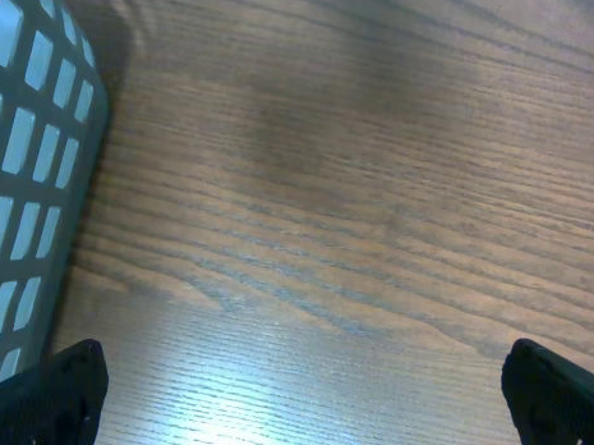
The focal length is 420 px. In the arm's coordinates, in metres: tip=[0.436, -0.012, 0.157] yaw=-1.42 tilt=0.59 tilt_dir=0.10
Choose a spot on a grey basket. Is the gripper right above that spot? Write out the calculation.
Grey basket: at (0, 97)
Where the gripper would land: (292, 305)
Gap right in the image ≈ -0.108 m
Gap up in the image ≈ 0.082 m
Image right, in the arm's axes = (cos(yaw), sin(yaw)) = (cos(-1.42), sin(-1.42)) = (0.150, -0.989)
Image up, in the arm's axes = (-sin(yaw), cos(yaw)) = (0.989, 0.150)
Move = gap right × image right + gap up × image up = -0.108 × (0.150, -0.989) + 0.082 × (0.989, 0.150) = (0.065, 0.119) m
Goal = tip + move = (0.436, -0.012) + (0.065, 0.119) = (0.501, 0.107) m
Distance to move = √(0.065² + 0.119²) = 0.136 m
Lined up (within 0.02 m)? 0.136 ≥ 0.02, so no
